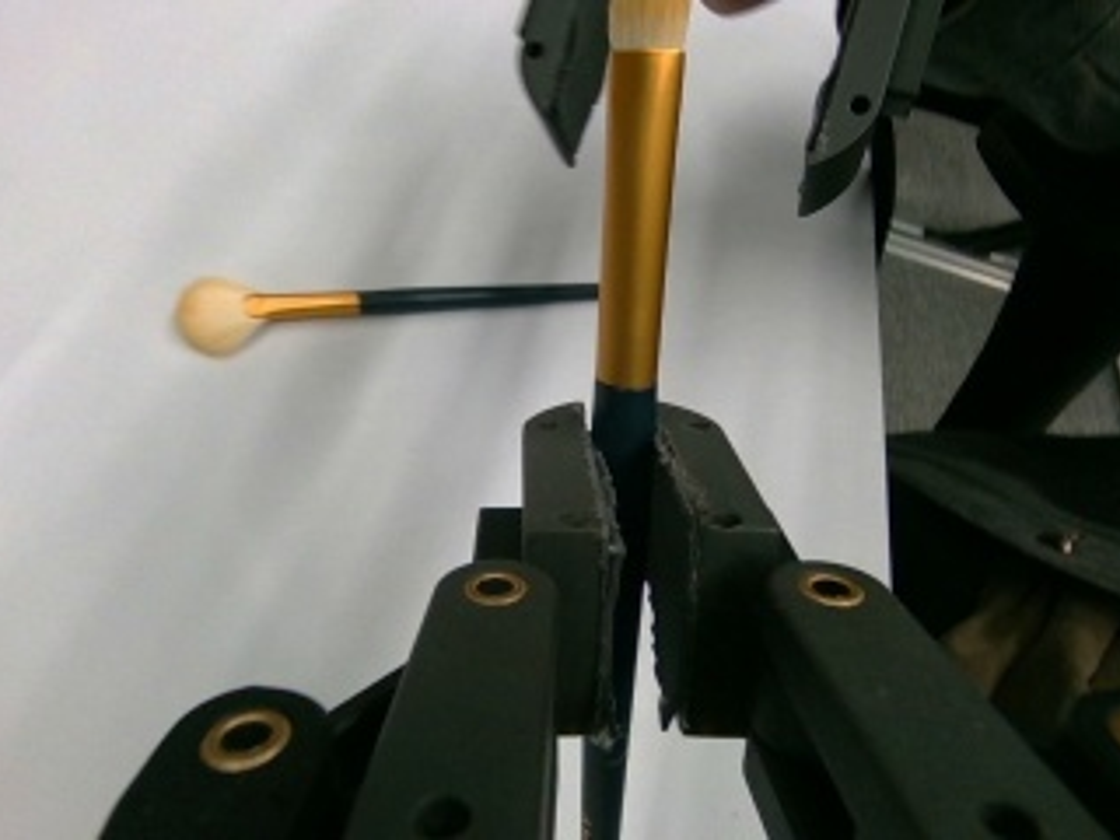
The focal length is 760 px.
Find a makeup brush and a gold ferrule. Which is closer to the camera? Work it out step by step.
Makeup brush: pixel (225, 309), depth ≈ 23.7 cm
Gold ferrule: pixel (645, 85), depth ≈ 7.9 cm
Compare the depths: 7.9 < 23.7
Answer: gold ferrule
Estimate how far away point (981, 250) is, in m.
1.293
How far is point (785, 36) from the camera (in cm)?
40.0
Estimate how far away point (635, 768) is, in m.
0.192
